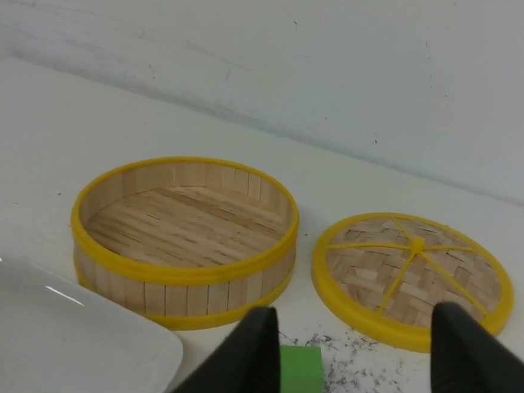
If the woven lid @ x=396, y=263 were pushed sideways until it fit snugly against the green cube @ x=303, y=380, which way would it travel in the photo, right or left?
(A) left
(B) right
(A)
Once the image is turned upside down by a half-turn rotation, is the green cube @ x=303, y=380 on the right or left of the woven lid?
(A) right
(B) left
(A)
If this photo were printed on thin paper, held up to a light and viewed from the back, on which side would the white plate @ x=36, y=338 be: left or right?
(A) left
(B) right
(B)
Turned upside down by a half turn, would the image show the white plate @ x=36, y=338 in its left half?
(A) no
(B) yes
(A)
